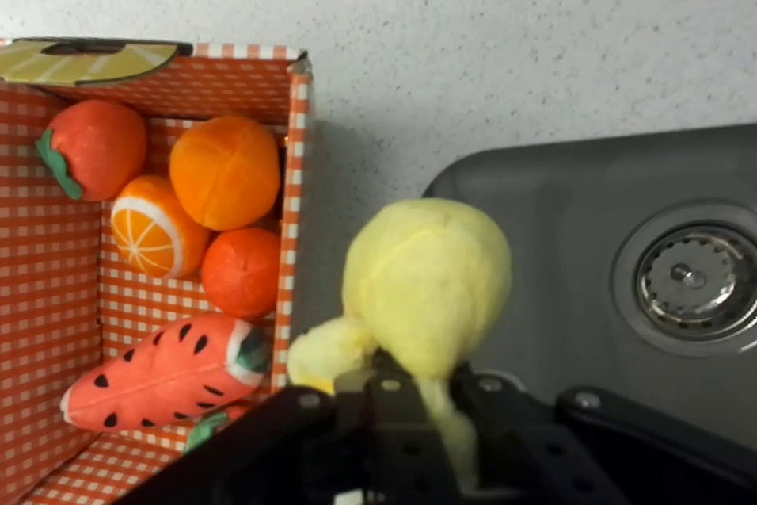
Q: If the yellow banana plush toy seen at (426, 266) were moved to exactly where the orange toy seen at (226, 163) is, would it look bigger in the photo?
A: No
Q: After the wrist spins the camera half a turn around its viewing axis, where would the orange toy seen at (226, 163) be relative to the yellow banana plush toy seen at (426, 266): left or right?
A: Right
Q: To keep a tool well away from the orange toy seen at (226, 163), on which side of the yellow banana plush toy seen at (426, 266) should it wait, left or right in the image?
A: Right
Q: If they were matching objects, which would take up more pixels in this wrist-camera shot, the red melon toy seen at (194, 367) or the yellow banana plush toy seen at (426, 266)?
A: The yellow banana plush toy
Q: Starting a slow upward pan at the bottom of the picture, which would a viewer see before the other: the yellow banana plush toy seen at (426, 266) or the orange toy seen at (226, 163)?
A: The yellow banana plush toy
